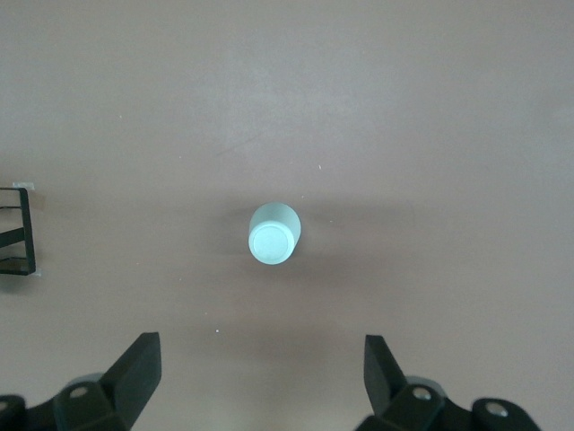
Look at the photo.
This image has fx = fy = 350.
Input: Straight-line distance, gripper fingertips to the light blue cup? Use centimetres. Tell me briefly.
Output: The gap is 26.0 cm.
